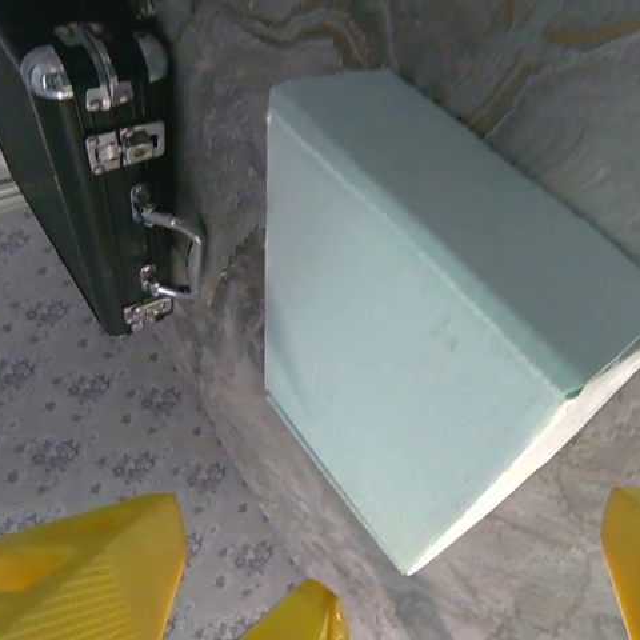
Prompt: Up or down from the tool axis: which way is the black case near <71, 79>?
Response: You'd move up.

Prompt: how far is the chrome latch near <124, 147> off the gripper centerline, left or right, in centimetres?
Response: About 14.0 cm left.

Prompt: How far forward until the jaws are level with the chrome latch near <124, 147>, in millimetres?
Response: Roughly 217 mm.

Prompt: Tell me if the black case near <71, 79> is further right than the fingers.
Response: no

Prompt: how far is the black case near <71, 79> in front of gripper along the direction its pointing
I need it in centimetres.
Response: 18.5 cm in the pointing direction.

